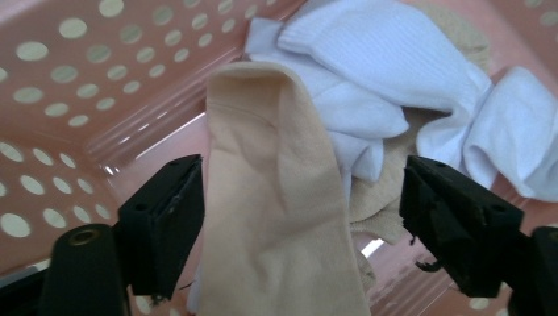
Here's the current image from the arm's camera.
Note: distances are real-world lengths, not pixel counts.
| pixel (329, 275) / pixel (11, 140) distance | 5.6 inches. |
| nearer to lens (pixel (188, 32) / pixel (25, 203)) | Pixel (25, 203). |
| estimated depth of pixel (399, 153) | 5.9 inches. |
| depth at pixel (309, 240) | 5.2 inches. |
